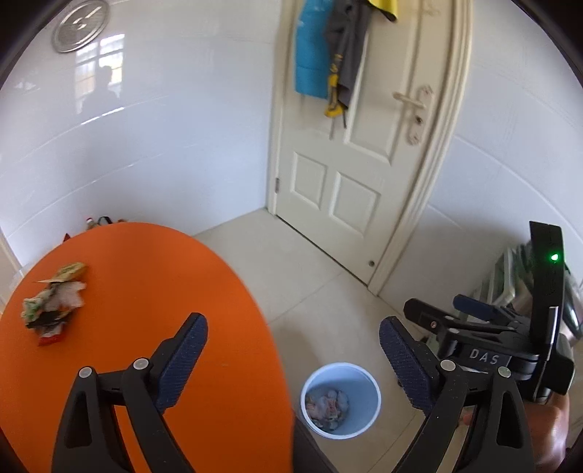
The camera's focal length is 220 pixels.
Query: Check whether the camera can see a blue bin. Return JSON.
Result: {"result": true}
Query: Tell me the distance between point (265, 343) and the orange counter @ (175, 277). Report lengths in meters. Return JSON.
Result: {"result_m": 0.174}
